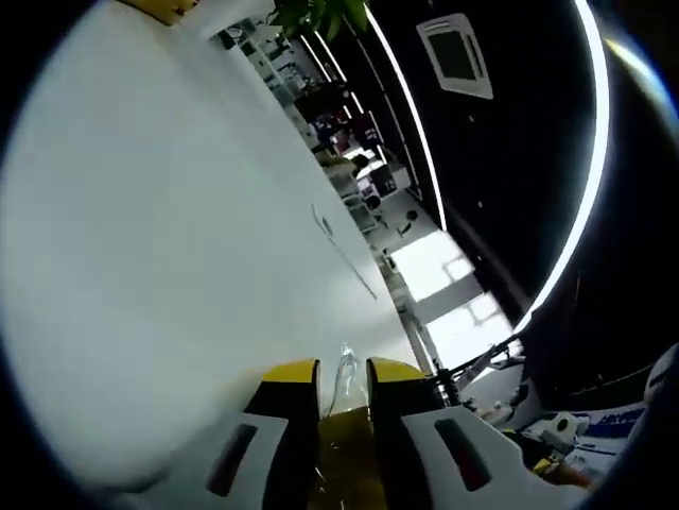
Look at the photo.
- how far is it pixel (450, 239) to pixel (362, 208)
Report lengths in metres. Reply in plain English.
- Estimated: 3.610 m.
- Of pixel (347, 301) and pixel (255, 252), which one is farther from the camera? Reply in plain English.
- Pixel (347, 301) is more distant.
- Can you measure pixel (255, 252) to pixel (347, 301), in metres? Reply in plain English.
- Around 0.190 m.
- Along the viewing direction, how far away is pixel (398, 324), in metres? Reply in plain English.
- Roughly 0.770 m from the viewpoint.
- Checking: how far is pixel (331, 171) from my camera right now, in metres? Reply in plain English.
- It's roughly 2.493 m from the lens.
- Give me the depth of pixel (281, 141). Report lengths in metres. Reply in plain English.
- Estimated at 0.400 m.
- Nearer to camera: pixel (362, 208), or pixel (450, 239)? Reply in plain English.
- It's pixel (362, 208).
